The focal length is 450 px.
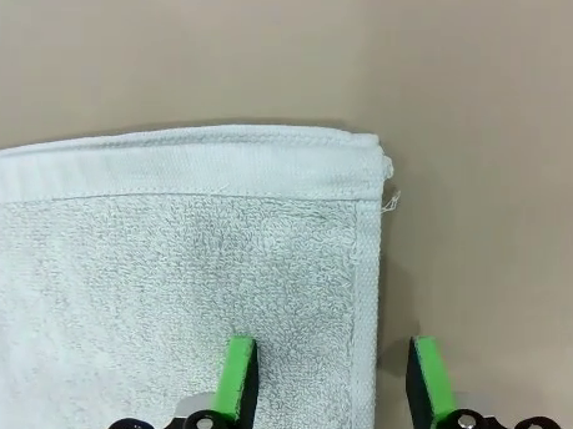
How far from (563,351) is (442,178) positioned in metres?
0.083

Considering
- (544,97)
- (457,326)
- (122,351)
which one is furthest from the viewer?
(122,351)

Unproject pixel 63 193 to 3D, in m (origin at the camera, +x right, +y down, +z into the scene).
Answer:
(-0.085, -0.009, 0.158)

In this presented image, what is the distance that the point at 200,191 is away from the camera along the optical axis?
149 millimetres

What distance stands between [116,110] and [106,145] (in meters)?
0.013

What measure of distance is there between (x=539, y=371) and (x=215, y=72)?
0.521 feet

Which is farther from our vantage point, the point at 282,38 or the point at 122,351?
the point at 122,351

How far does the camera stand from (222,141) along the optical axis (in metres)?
0.144

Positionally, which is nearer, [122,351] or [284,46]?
[284,46]

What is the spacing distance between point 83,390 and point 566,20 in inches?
9.46

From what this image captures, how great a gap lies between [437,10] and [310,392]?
14.0 cm

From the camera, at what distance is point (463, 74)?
12.9 centimetres

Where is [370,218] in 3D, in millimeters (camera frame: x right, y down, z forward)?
(26, 1, 138)

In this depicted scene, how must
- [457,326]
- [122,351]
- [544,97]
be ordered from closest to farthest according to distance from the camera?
1. [544,97]
2. [457,326]
3. [122,351]

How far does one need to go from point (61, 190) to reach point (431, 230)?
0.134m

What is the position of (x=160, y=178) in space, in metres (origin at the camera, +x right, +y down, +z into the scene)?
(-0.043, -0.012, 0.150)

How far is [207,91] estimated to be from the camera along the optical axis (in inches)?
5.63

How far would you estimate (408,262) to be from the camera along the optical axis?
144mm

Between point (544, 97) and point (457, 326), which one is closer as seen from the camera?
point (544, 97)

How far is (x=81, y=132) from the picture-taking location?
15.3 cm

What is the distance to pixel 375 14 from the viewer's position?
129 millimetres

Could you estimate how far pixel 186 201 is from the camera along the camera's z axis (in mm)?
151

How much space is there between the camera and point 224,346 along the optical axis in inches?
6.34
